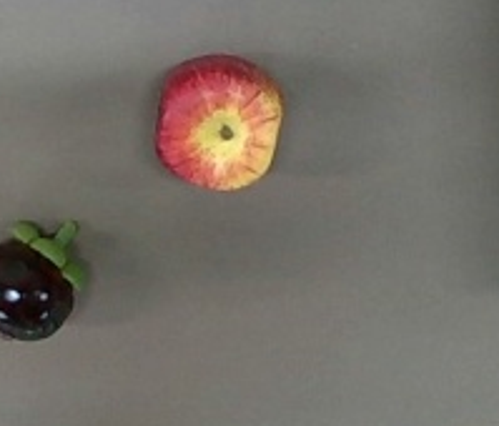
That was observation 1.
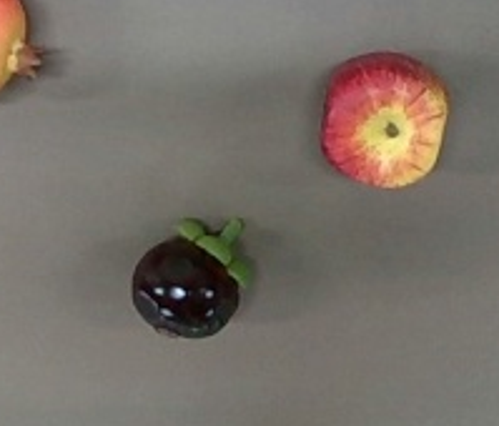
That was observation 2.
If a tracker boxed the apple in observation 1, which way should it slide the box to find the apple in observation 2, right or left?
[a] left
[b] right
[b] right
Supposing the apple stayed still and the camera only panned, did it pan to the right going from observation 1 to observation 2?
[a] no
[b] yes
[a] no
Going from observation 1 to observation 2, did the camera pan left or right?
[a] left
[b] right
[a] left
